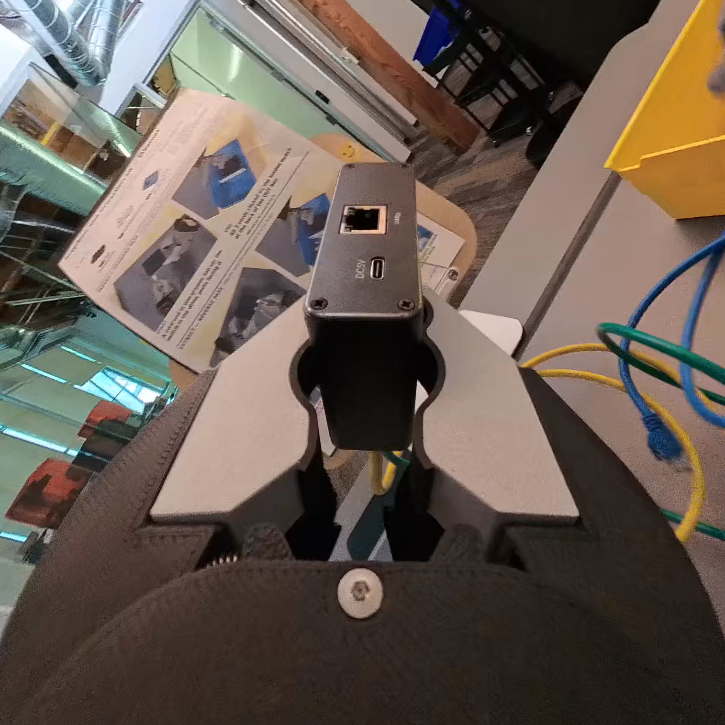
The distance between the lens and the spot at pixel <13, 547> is 340.2 cm.
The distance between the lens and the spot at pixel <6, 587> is 270.4 cm.
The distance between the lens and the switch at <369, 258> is 10.2 cm.
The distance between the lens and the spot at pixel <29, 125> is 302.0 cm.
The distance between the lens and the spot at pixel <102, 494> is 7.1 cm.
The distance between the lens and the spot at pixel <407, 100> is 261.3 cm.
